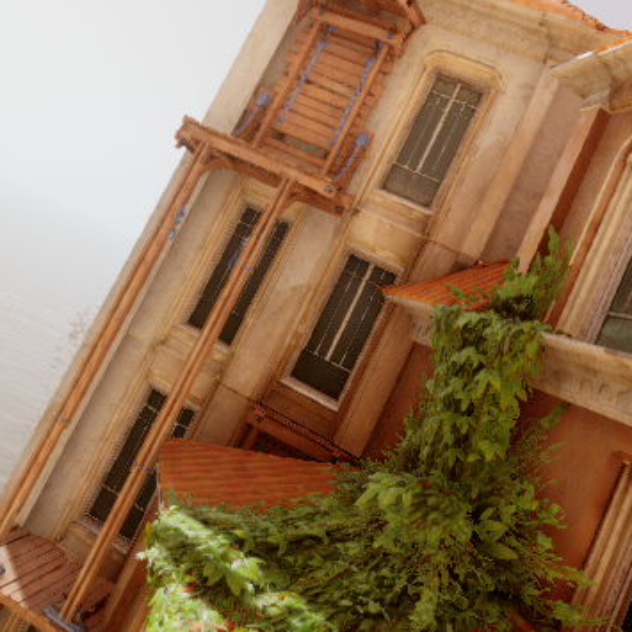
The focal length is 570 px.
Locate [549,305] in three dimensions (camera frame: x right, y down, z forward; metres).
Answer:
(2.86, -0.17, 6.98)

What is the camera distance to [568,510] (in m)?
5.83

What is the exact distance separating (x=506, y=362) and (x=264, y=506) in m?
3.57

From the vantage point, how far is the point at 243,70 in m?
10.6

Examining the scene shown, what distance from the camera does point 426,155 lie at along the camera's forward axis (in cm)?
1044

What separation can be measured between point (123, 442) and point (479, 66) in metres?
9.60

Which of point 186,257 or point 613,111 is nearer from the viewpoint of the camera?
point 613,111

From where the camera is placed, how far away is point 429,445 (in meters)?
7.71

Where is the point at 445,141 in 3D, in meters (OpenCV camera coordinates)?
(2.47, -3.34, 10.43)

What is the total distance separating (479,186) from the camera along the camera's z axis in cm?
982

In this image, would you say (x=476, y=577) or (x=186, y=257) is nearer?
(x=476, y=577)

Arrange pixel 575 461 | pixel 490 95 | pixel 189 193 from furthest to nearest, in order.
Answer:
pixel 490 95, pixel 189 193, pixel 575 461

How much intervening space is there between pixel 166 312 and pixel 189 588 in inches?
224

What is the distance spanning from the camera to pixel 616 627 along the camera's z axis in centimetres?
505

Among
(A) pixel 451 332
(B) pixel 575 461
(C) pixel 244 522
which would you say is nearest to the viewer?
(B) pixel 575 461

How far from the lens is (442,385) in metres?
7.60

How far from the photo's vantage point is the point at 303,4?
35.1ft

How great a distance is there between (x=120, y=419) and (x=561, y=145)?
9.28 meters

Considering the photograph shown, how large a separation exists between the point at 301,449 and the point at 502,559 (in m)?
4.26

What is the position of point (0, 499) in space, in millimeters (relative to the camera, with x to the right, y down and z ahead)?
(-5592, 3174, 10673)

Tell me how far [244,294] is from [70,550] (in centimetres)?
540

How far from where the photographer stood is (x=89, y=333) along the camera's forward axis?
35.0ft

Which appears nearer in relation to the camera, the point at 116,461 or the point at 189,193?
the point at 189,193
